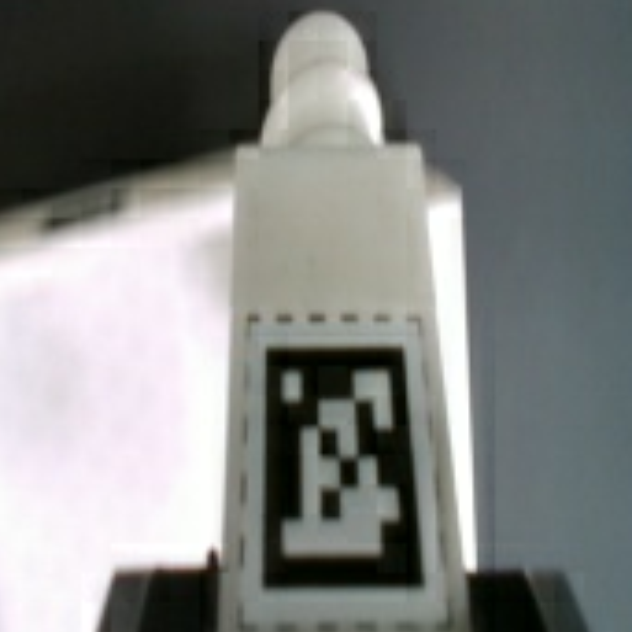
In this image, which is closer: pixel 474,230 or pixel 5,31? -> pixel 5,31
Depth estimate for pixel 5,349, please. Use cm. -> About 17.4cm.
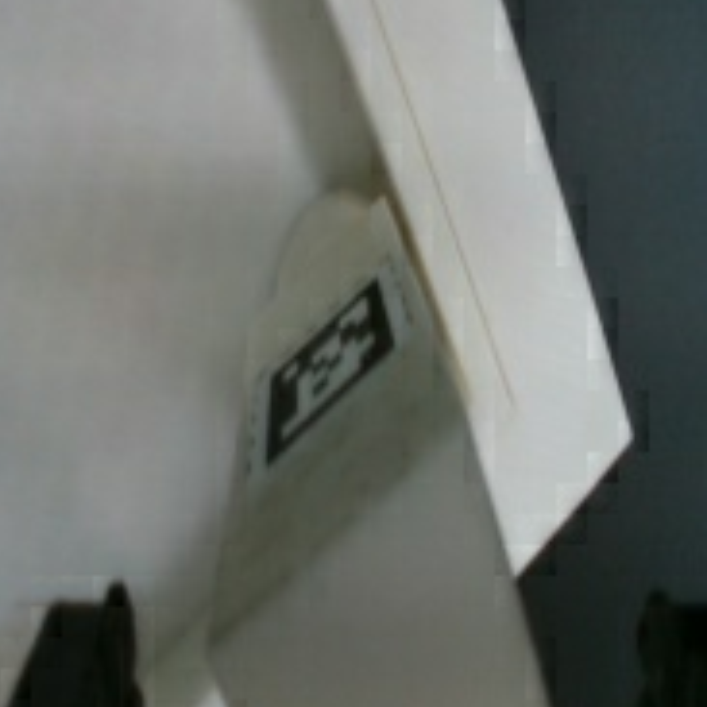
In this image, which is closer: pixel 430,171 or the leg at 341,399? -> the leg at 341,399
Depth estimate for pixel 314,71, please. Use cm. -> About 14.2cm.
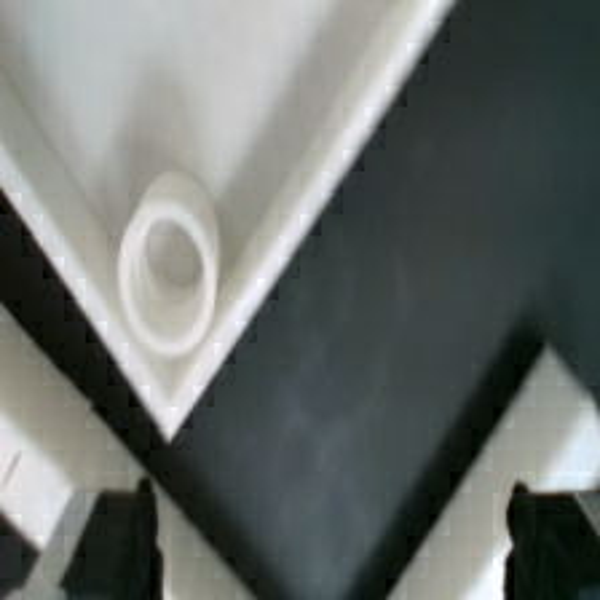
Depth estimate for pixel 245,215, please. Use cm. -> About 17.4cm.
